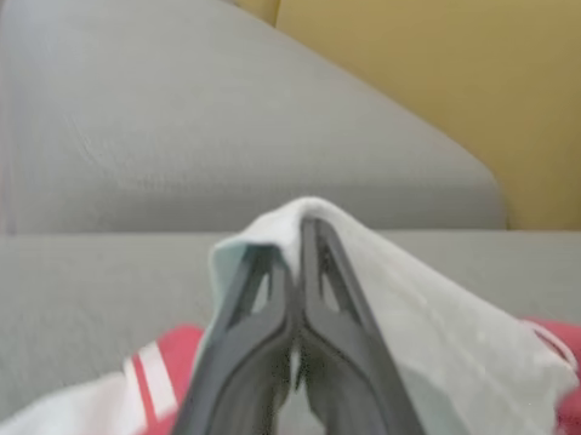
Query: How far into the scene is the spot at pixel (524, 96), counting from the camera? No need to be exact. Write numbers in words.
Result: Thirty-two inches
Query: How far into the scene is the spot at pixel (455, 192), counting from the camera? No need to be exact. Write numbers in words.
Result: Twenty-eight inches
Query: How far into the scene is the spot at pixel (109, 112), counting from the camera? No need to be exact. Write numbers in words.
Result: Twenty-five inches
